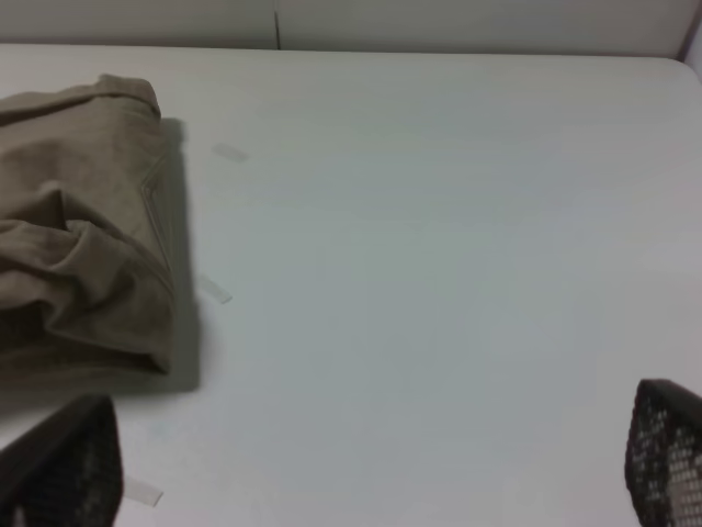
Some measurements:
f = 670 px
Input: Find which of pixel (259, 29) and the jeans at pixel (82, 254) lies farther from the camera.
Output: pixel (259, 29)
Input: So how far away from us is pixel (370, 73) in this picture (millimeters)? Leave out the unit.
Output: 643
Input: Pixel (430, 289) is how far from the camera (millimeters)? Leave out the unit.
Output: 470
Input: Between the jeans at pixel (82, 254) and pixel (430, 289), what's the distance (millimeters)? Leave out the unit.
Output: 228
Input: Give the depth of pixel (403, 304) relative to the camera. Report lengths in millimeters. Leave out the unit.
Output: 461
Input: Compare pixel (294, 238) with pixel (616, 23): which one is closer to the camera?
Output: pixel (294, 238)
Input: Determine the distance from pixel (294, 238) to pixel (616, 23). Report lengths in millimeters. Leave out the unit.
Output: 408
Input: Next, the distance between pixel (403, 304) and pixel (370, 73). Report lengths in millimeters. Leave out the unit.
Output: 280
